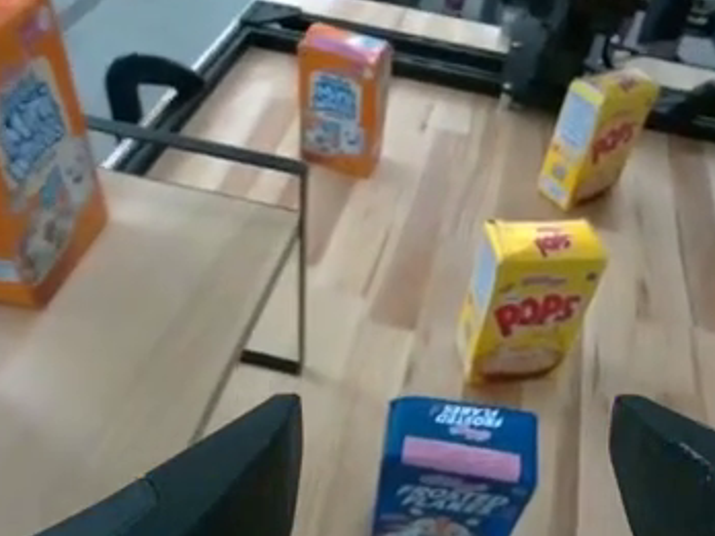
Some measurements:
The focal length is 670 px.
Distance from the end of the fingers to the yellow cereal box @ (539, 263), please. Measure in centimetres.
Answer:
It measures 31.7 centimetres.
the blue box @ (457, 479) less than 30 centimetres from the end effector fingertips
Answer yes or no.
Answer:
Yes.
